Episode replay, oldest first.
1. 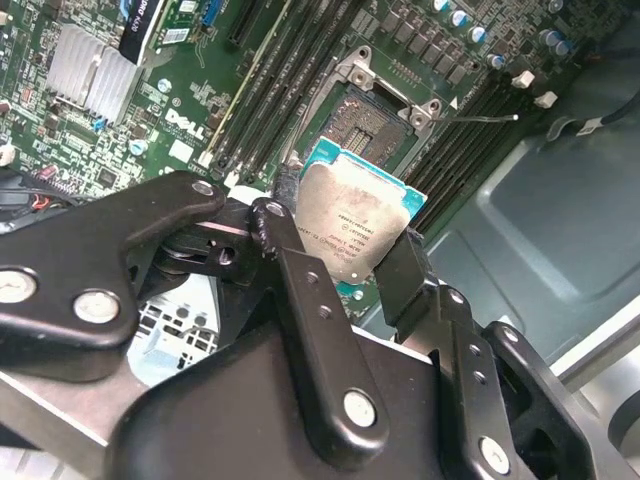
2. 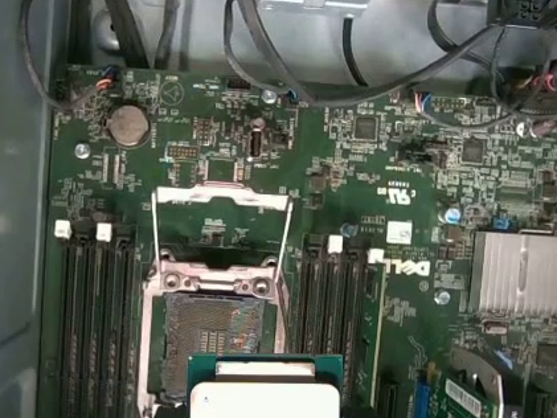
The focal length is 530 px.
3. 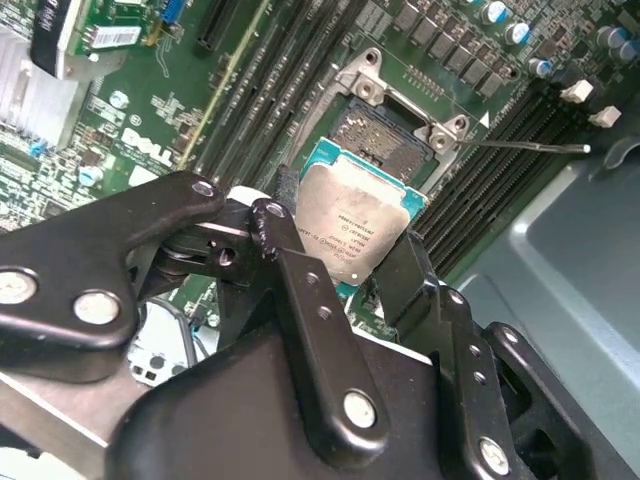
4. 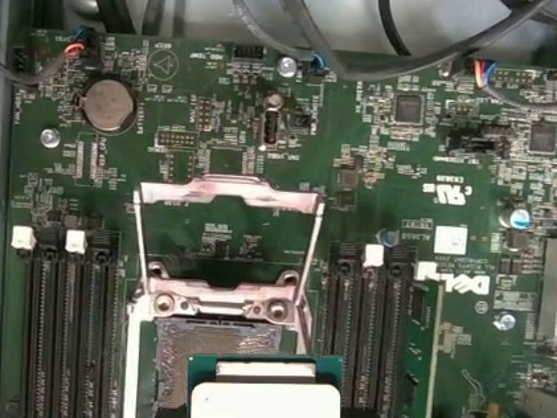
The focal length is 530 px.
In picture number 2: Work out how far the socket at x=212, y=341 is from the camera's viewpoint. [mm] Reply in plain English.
It's roughly 273 mm from the lens.

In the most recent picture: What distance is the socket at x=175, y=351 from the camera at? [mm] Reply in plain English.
It's about 214 mm away.

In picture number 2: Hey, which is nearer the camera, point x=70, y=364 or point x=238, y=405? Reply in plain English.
Point x=238, y=405 is closer.

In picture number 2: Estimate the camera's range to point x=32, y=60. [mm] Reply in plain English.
It's about 231 mm away.

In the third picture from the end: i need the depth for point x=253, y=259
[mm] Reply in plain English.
Roughly 282 mm.

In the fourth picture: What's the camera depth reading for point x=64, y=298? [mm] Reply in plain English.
Approximately 211 mm.

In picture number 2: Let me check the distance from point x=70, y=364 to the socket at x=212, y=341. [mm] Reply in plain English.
~78 mm

